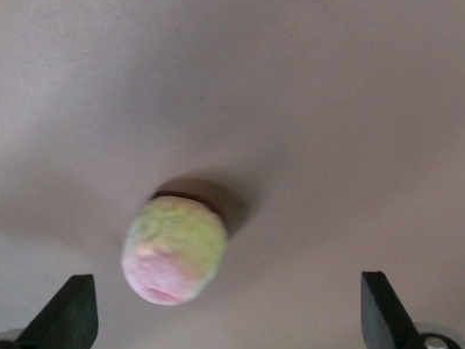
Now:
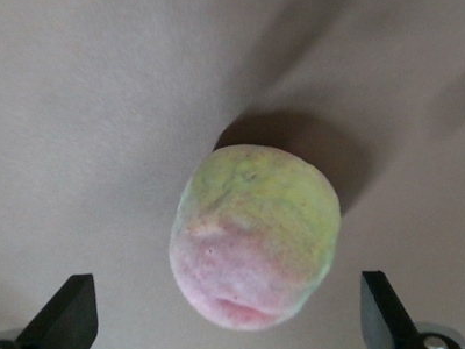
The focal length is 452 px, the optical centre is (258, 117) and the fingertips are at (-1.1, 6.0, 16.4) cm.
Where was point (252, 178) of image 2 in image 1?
[174, 223]
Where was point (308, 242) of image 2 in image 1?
[202, 260]
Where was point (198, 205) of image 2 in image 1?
[141, 237]
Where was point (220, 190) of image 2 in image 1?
[155, 229]
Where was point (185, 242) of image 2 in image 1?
[132, 257]
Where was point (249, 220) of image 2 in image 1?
[169, 248]
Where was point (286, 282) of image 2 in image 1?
[187, 281]
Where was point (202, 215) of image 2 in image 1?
[144, 243]
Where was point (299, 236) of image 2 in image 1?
[197, 257]
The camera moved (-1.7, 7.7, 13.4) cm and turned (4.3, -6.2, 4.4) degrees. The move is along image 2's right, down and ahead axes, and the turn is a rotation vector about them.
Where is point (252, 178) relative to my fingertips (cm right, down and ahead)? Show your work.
Same point in image 1: (174, 223)
Lens distortion: small
With the camera's turn undone = (174, 223) rotated by (-4.3, 6.2, -4.4) degrees = (232, 262)
Parallax in y = 262 - 178 = 84 px
Pixels from centre = 262 - 117 = 145 px
Depth = (focal length × move down - pixels from centre × move ahead) / parallax = (452 × 7.7 - 145 × 13.4) / 84 = (3480.4 - 1943) / 84 = 1537.4 / 84 = 18.3 cm
Right of the camera = (x - centre x) × depth / focal length = (252 - 258) × 18.3 / 452 = -0.2 cm
Down from the camera = (y - centre y) × depth / focal length = (178 - 117) × 18.3 / 452 = 2.5 cm
Offset = (right, down, depth) - fingertips = (-0.2, 2.5, 18.3) - (-1.1, 6.0, 16.4) = (0.9, -3.5, 1.9) cm
Is that point where the fingertips would close? no
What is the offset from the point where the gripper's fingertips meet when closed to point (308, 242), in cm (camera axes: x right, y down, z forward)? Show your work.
Same point in image 1: (202, 260)
Lens distortion: small
With the camera's turn undone = (202, 260) rotated by (-4.3, 6.2, -4.4) degrees = (263, 299)
Parallax in y = 299 - 242 = 57 px
Pixels from centre = 299 - 117 = 182 px
Depth = (focal length × move down - pixels from centre × move ahead) / parallax = (452 × 7.7 - 182 × 13.4) / 57 = (3480.4 - 2438.8) / 57 = 1041.6 / 57 = 18.3 cm
Right of the camera = (x - centre x) × depth / focal length = (308 - 258) × 18.3 / 452 = 2.0 cm
Down from the camera = (y - centre y) × depth / focal length = (242 - 117) × 18.3 / 452 = 5.1 cm
Offset = (right, down, depth) - fingertips = (2.0, 5.1, 18.3) - (-1.1, 6.0, 16.4) = (3.1, -0.9, 1.9) cm
Is that point where the fingertips would close? no
